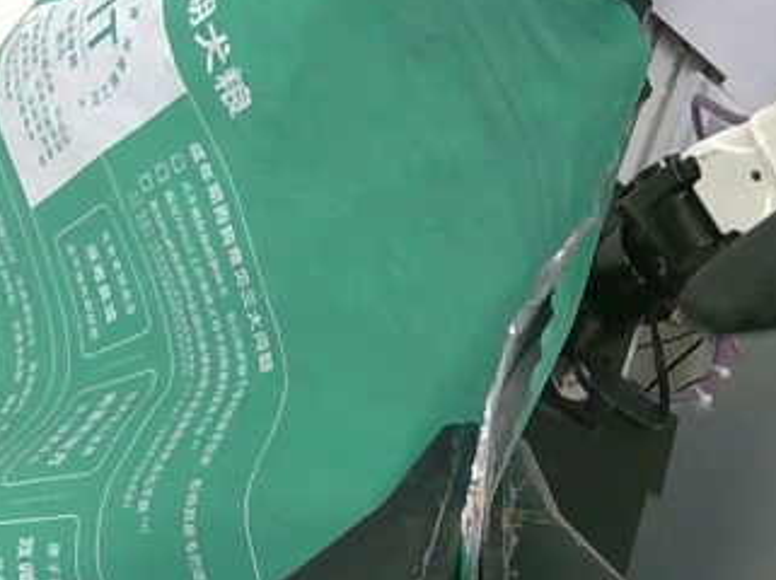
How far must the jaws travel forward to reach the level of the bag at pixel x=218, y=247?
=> around 0.050 metres
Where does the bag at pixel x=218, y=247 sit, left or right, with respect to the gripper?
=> left
